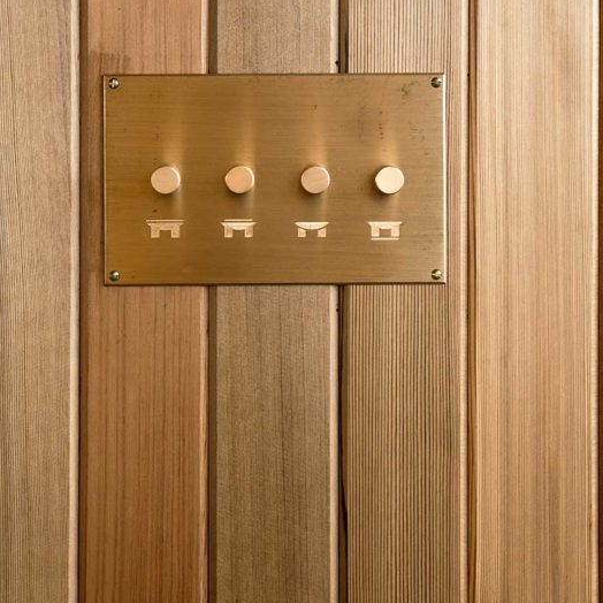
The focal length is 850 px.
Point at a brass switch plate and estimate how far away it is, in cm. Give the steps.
Pixel: (277, 167)
Endpoints: (104, 178), (442, 178)
Size in the image = 442 - 104 = 338 px
Physical size ≈ 18.5 cm
Distance from the camera = focal length × physical size / size in the image = 850 × 18.5 / 338 = 46.5 cm
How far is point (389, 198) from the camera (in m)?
0.463
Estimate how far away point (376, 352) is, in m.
0.466
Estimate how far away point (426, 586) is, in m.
0.466
